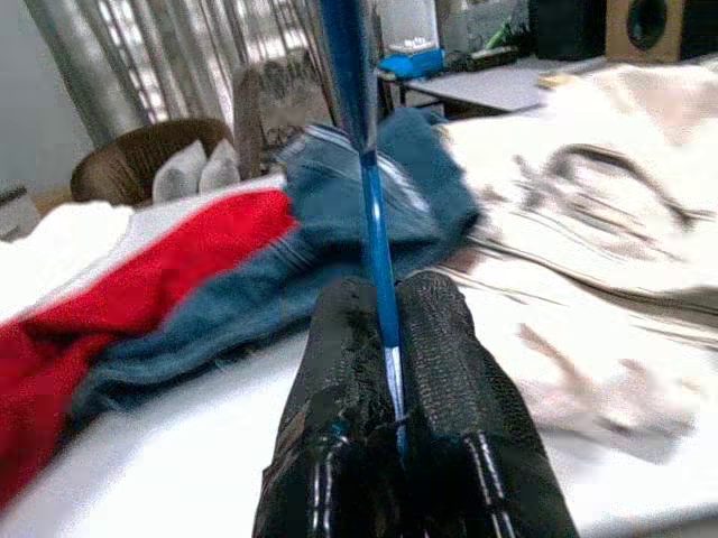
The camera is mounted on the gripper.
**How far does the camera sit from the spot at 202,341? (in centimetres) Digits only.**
31.1

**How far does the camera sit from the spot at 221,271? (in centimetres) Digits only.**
35.0

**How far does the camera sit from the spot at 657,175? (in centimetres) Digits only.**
31.3

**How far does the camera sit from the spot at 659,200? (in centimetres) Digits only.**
30.5

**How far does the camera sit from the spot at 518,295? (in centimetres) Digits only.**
27.9

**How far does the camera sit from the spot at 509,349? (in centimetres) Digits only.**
23.8

